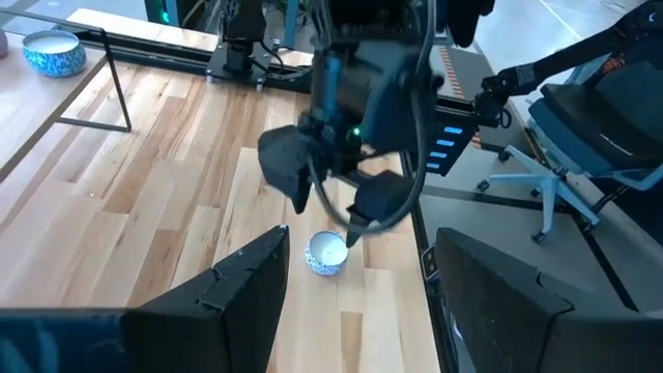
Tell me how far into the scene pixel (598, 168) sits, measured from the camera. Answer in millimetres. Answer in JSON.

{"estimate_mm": 1578}

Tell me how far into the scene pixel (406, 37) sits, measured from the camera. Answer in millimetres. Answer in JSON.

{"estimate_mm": 264}

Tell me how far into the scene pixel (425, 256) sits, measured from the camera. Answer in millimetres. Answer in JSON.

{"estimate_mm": 532}

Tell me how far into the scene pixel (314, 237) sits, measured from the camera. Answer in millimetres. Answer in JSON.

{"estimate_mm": 503}

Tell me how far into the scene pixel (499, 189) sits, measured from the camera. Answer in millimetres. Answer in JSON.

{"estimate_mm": 2138}

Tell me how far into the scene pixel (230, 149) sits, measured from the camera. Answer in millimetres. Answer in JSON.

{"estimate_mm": 621}

